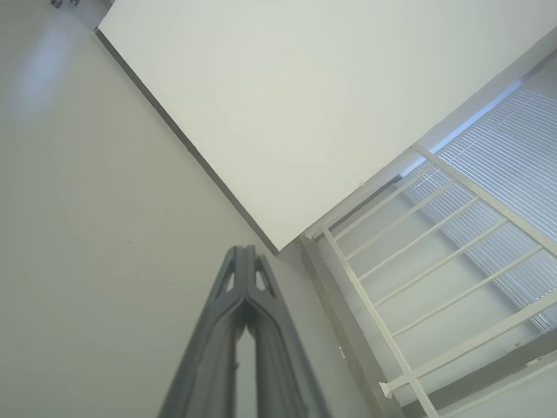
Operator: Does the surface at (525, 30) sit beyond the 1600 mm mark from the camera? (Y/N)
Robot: N
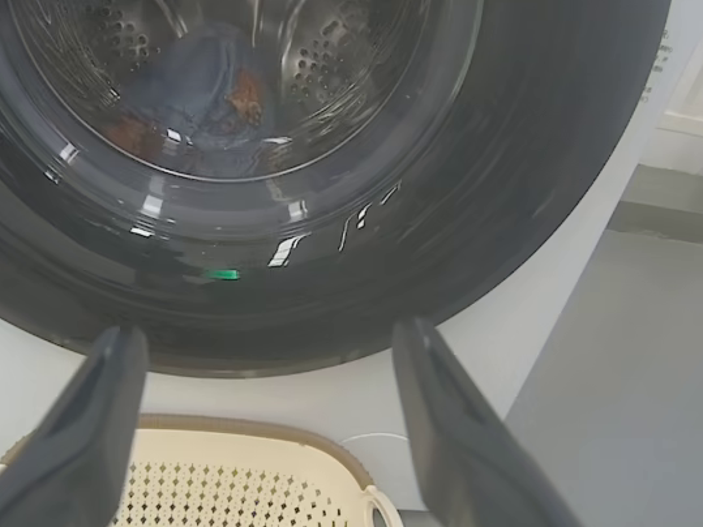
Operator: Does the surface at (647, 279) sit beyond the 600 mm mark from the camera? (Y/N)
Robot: Y
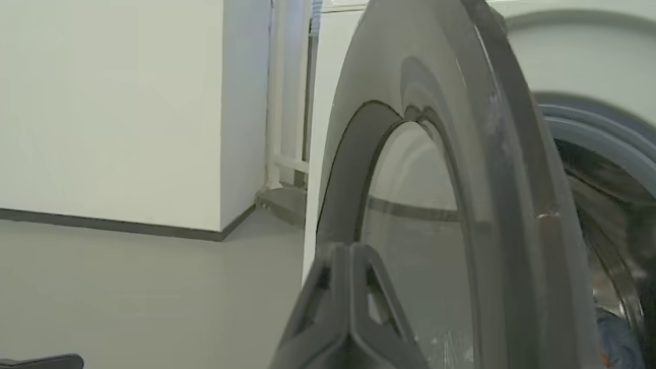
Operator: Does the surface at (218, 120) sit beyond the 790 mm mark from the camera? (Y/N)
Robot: Y
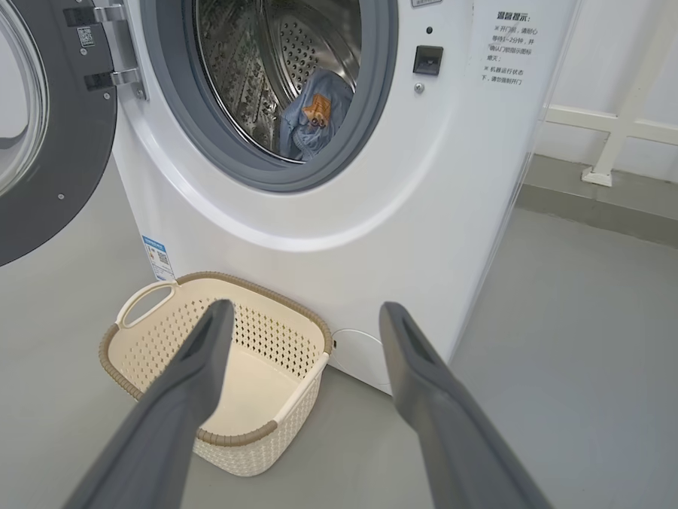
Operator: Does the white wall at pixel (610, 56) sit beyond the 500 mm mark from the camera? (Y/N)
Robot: Y
